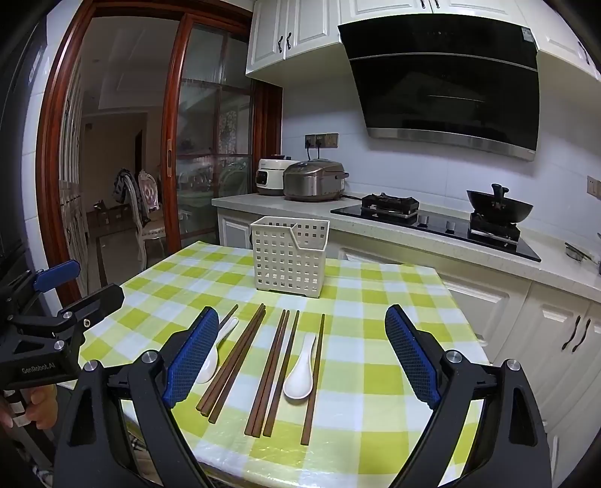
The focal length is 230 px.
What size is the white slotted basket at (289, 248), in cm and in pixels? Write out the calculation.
Actual span ~ 16.3 cm
Opposite edges: (284, 291), (290, 217)
Apparent span = sqrt((290 - 284)**2 + (291 - 217)**2) = 74 px
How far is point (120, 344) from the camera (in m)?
0.282
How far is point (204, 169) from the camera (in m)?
1.348
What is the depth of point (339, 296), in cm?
48.9
